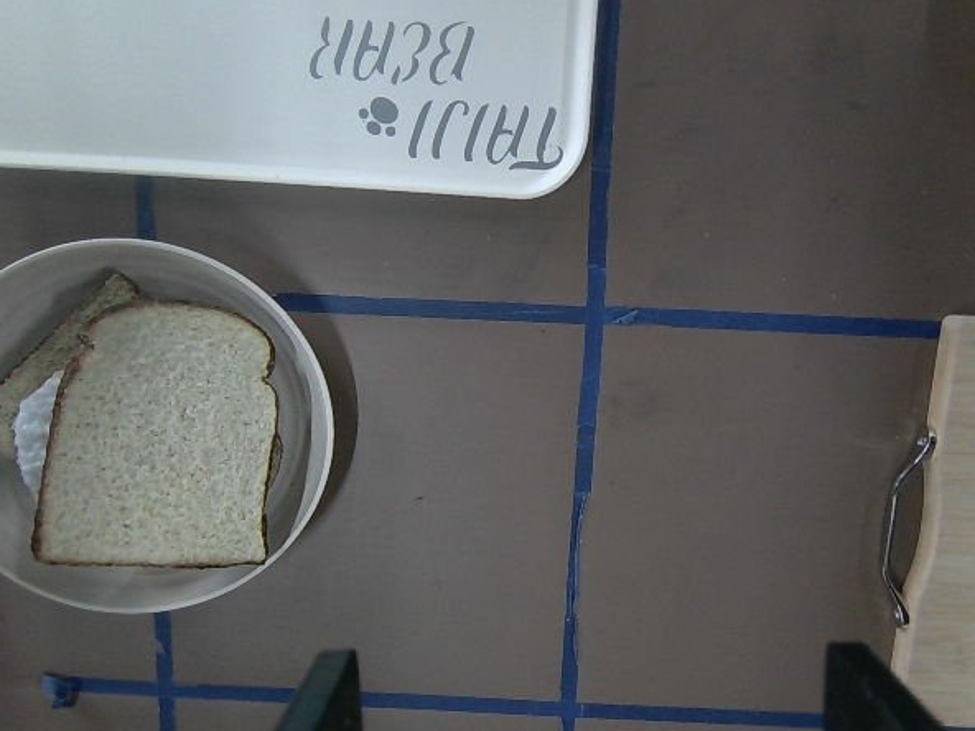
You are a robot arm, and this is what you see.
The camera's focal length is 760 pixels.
(1) From the jaws, how far left or right is the plate at pixel x=53, y=280?
Solution: 266 millimeters left.
(2) Which way should you move, and how far in each direction, so you point directly at the bread at pixel x=167, y=404?
Solution: 203 millimeters left, then 28 millimeters up.
(3) What is the forward (approach-axis) distance from the jaw tips to the plate at pixel x=53, y=280?
Solution: Approximately 253 millimeters.
(4) How much up or down, in end-effector terms, separates the jaws' aim from the plate at pixel x=53, y=280?
Solution: 93 millimeters up.
